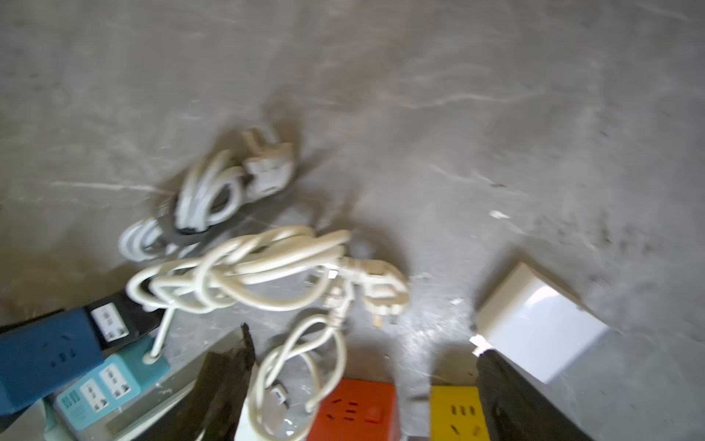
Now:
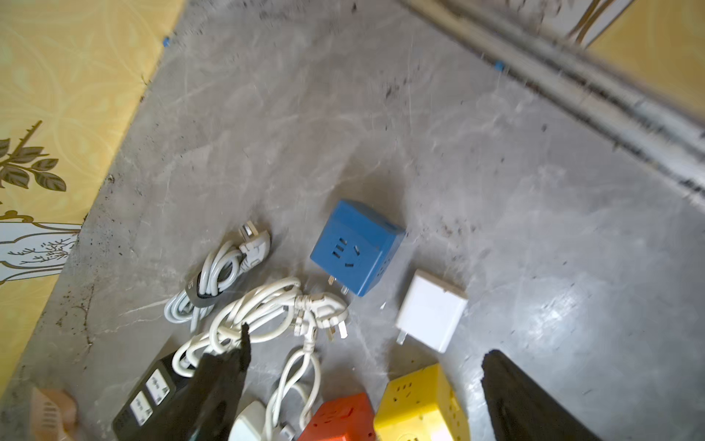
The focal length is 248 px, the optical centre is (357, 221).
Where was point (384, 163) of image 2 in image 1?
[552, 92]
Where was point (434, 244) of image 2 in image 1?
[573, 248]
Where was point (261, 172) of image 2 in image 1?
[314, 28]
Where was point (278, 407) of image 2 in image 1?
[276, 369]
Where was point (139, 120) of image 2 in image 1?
out of view
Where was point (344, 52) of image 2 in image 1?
out of view
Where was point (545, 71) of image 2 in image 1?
out of view
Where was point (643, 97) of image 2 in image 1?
out of view
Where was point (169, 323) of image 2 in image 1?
[122, 219]
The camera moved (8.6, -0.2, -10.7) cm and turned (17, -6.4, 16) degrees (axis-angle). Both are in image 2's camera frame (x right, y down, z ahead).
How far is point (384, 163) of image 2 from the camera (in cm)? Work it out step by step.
In image 1: (552, 92)
Lens distortion: small, but non-square pixels can throw off triangulation
Depth: about 26.1 cm
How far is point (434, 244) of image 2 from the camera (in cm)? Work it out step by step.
In image 1: (573, 248)
Lens distortion: small
With the camera's turn undone = (573, 248) rotated by (-17, 6.4, -16) degrees = (648, 256)
Shift in x = 648 - 434 = 214 px
Pixels from centre = 648 - 357 = 291 px
Depth = (focal length * move right - pixels from centre * move ahead) / shift = (248 * 8.6 - 291 * (-10.7)) / 214 = (2132.8 - (-3113.7)) / 214 = 5246.5 / 214 = 24.5 cm
